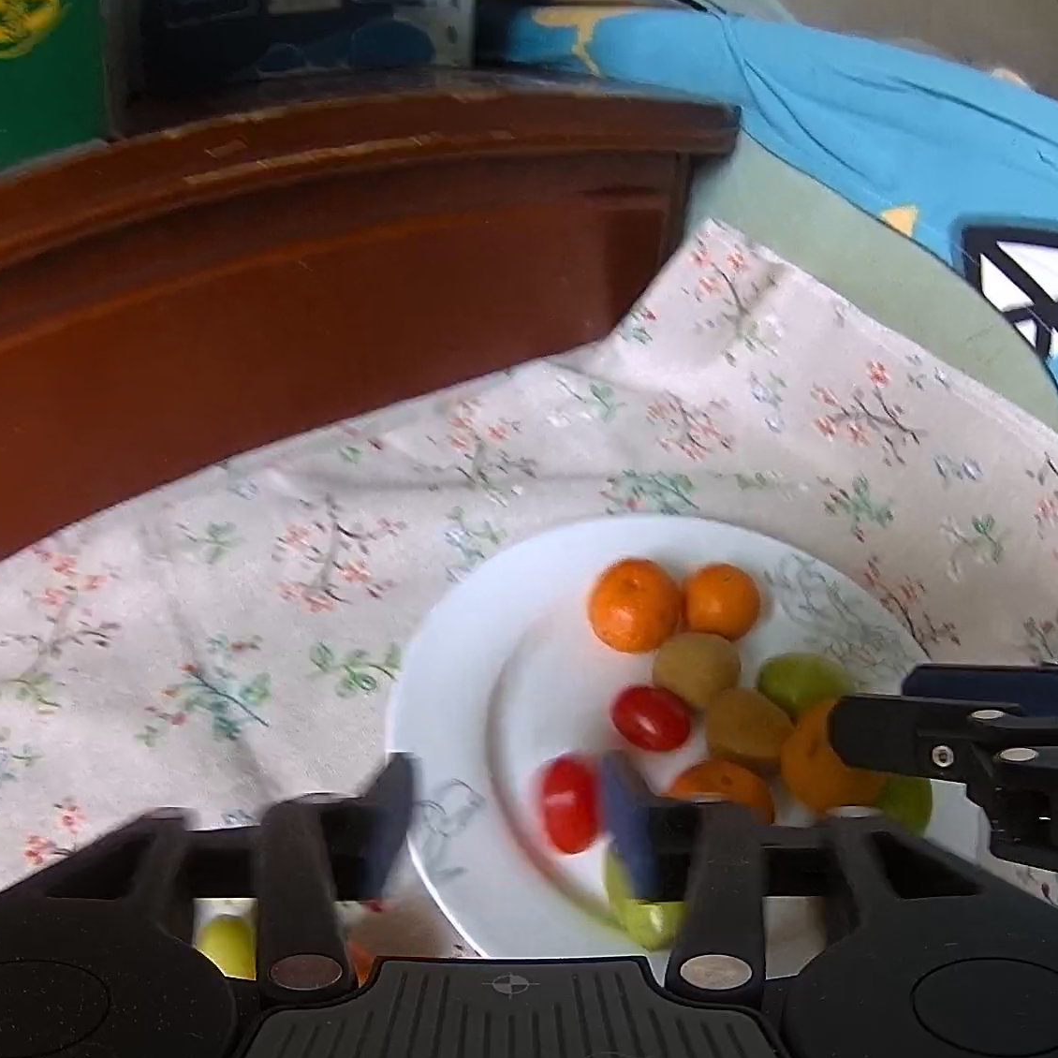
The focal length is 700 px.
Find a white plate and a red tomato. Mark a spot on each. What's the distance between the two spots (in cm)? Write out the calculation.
White plate: pixel (508, 682), depth ≈ 23.2 cm
Red tomato: pixel (653, 720), depth ≈ 21.2 cm
Offset in the image plane ≈ 4.6 cm
Depth offset = 23.2 - 21.2 = 2.0 cm
Distance = √(offset in the image plane² + depth offset²) = √(4.6² + 2.0²) = 5.0 cm
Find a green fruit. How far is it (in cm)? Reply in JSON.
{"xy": [800, 678], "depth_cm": 21.3}
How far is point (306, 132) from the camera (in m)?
0.198
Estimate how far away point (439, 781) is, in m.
0.198
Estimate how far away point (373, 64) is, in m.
0.364
